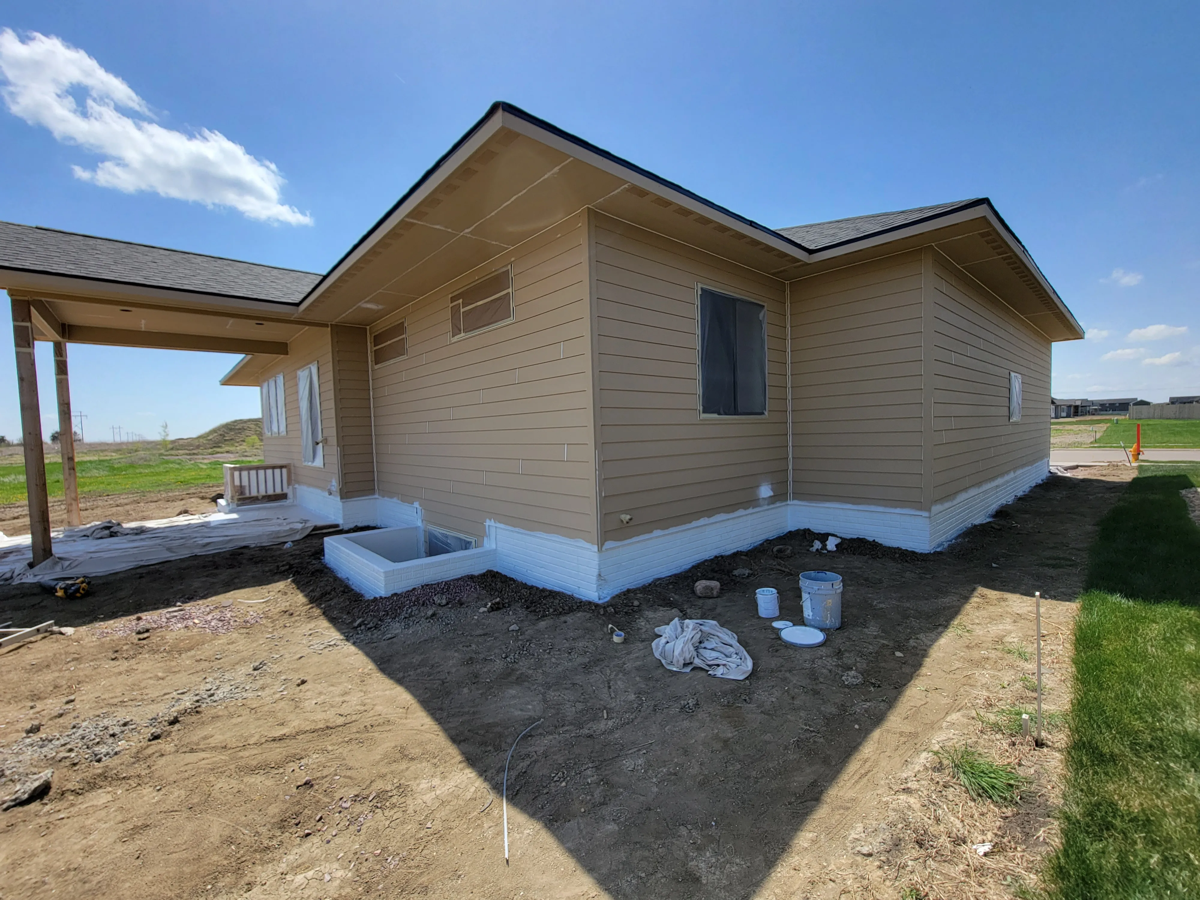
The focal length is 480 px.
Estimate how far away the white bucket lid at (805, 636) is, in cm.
329.3
